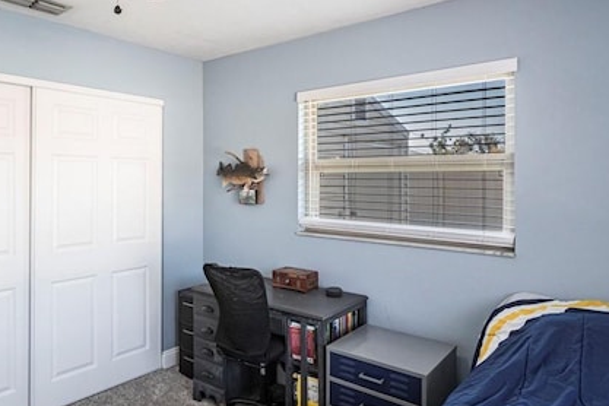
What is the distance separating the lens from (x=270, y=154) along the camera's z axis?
11.6 ft

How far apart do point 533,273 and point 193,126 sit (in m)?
2.73

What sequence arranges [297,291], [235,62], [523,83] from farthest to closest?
[235,62], [297,291], [523,83]

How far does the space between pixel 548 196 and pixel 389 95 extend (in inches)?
43.9

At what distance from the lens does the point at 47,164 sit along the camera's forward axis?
2904 millimetres

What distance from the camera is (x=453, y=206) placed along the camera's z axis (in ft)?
9.22

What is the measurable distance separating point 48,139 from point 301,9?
1759 millimetres

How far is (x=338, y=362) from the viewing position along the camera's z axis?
8.10ft

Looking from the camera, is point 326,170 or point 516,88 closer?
point 516,88

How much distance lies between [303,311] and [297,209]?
94 centimetres

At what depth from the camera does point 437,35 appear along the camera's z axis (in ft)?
9.15

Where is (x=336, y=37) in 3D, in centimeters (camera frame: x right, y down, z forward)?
(20, -108, 319)

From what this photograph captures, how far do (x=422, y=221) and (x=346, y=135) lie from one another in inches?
30.8

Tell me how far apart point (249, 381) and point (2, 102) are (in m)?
2.34

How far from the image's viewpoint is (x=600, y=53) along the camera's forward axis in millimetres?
2324

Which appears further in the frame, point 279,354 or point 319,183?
point 319,183

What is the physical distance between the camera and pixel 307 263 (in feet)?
10.9

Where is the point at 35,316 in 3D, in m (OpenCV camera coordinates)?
(-1.72, 0.72, 2.83)

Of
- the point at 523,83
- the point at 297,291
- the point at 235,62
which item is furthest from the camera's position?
the point at 235,62

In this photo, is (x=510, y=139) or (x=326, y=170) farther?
(x=326, y=170)

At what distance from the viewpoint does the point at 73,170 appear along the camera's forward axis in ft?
10.0

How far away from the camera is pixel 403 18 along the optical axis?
2908 millimetres

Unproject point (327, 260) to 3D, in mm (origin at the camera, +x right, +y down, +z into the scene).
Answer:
(154, 402, 3209)
